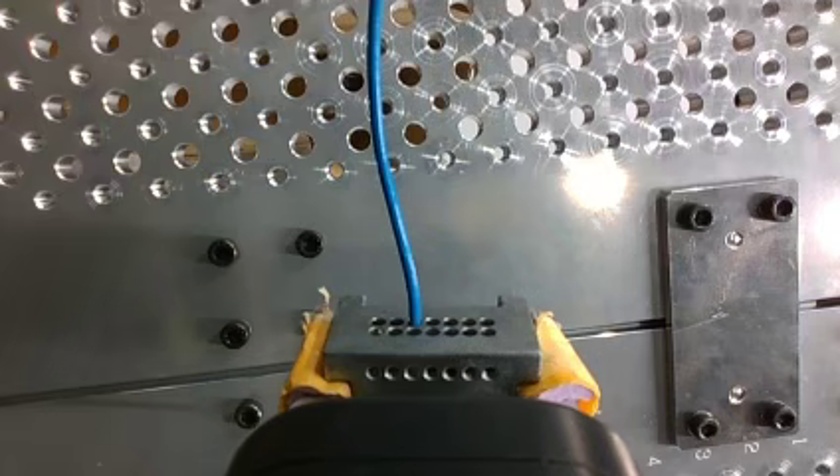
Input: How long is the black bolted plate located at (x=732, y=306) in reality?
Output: 10.0 centimetres
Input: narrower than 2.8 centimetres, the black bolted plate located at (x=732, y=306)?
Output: No
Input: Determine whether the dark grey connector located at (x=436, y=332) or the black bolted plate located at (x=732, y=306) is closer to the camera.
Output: The dark grey connector
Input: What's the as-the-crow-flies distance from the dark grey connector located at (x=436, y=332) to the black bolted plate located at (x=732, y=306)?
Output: 15.3 centimetres
